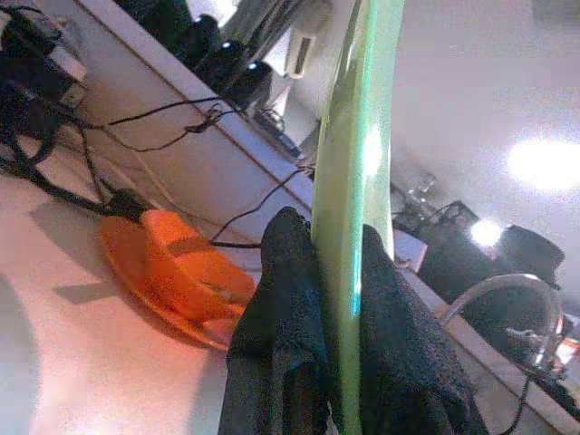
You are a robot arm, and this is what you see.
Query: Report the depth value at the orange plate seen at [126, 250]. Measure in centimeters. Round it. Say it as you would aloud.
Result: forty centimetres
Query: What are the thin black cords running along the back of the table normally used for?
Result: They look like cables, which normally carry power or signals to equipment.
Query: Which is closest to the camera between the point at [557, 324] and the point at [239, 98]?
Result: the point at [557, 324]
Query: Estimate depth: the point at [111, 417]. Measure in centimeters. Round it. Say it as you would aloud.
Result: twenty-two centimetres
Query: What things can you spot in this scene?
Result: I can see black gripper fingers, a pale green object, orange dishes, black cables, a white surface, a curved silvery tube and bright lights.
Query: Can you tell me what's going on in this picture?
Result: Two black gripper fingers hold a thin, pale green object upright above a white surface, with orange dishes and black cables nearby and bright lights overhead.
